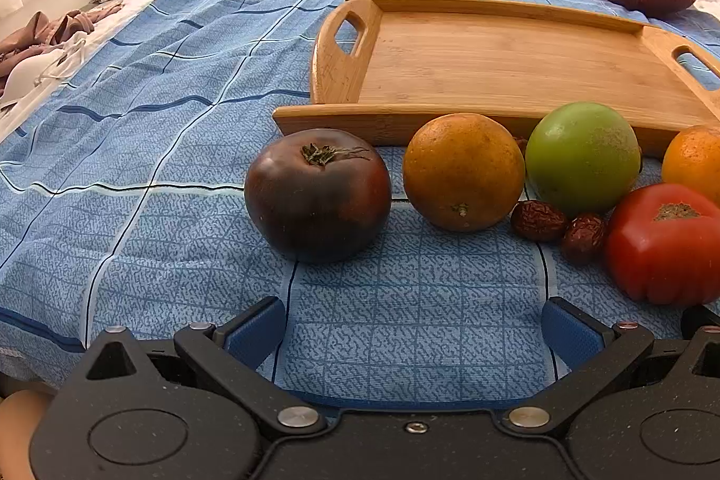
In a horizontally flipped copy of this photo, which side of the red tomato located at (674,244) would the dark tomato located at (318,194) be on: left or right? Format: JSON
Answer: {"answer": "right"}
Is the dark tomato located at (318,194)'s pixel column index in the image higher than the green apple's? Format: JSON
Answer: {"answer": "no"}
